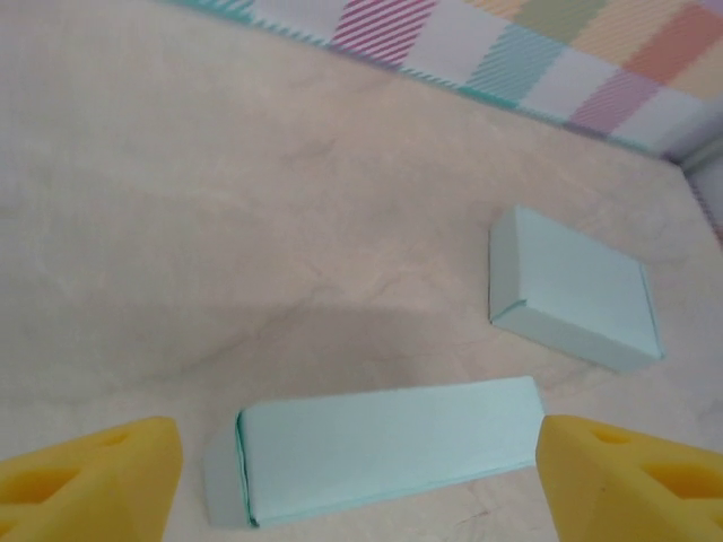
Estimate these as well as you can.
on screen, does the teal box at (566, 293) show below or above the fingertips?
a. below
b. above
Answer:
b.
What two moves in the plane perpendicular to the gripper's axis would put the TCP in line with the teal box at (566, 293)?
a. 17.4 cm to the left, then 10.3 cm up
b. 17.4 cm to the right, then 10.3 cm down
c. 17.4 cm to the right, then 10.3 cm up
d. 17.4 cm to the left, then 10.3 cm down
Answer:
b.
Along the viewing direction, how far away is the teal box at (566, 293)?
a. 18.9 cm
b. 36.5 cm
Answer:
b.
